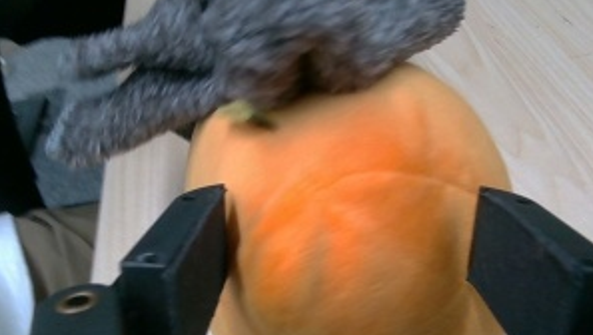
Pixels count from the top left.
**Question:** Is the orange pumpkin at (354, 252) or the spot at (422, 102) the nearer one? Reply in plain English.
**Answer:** It looks like the orange pumpkin at (354, 252) is nearer.

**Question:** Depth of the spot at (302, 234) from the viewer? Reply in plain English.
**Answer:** Approximately 10.8 cm.

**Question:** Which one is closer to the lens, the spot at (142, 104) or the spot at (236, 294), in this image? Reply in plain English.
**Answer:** It's the spot at (236, 294).

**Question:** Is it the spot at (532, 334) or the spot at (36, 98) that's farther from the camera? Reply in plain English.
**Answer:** The spot at (36, 98), it's more distant.

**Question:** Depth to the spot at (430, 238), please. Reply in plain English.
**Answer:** Approximately 9.2 cm.

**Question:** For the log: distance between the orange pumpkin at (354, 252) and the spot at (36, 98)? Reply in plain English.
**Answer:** It's about 151.2 cm.

